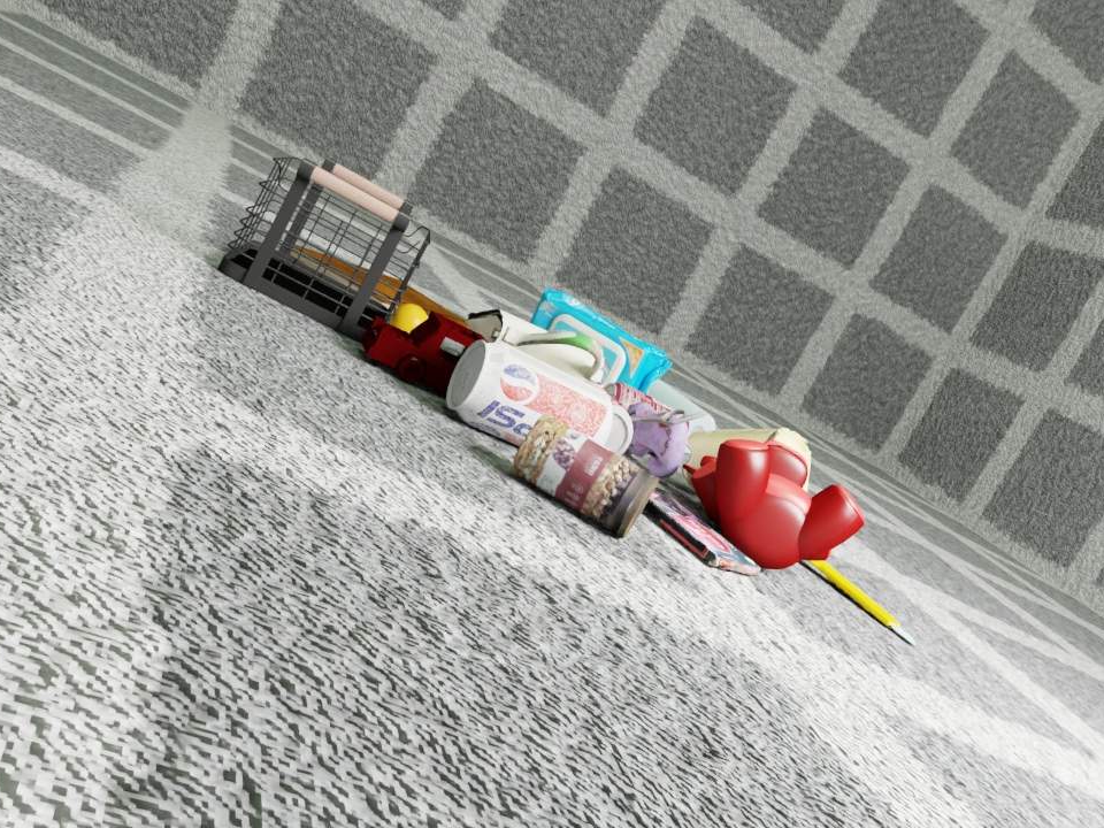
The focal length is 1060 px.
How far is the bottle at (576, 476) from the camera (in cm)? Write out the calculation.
Edges: (525, 438), (642, 510)
Physical size ≈ 11.0 cm
Size in pixels = √((642 - 525)² + (510 - 438)²) = 137 px
Depth = focal length · physical size / size in pixels = 1060 · 11.0 / 137 = 85.1 cm
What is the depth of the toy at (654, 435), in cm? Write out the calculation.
Edges: (658, 412), (658, 478)
Physical size ≈ 7.4 cm
Size in pixels = 478 - 412 = 66 px
Depth = focal length · physical size / size in pixels = 1060 · 7.4 / 66 = 118.8 cm
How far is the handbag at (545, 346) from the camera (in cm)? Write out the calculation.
Edges: (469, 314), (607, 367)
Physical size ≈ 16.1 cm
Size in pixels = √((607 - 469)² + (367 - 314)²) = 148 px
Depth = focal length · physical size / size in pixels = 1060 · 16.1 / 148 = 115.3 cm
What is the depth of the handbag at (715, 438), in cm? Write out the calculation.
Edges: (688, 445), (811, 452)
Physical size ≈ 13.8 cm
Size in pixels = √((811 - 688)² + (452 - 445)²) = 123 px
Depth = focal length · physical size / size in pixels = 1060 · 13.8 / 123 = 118.9 cm
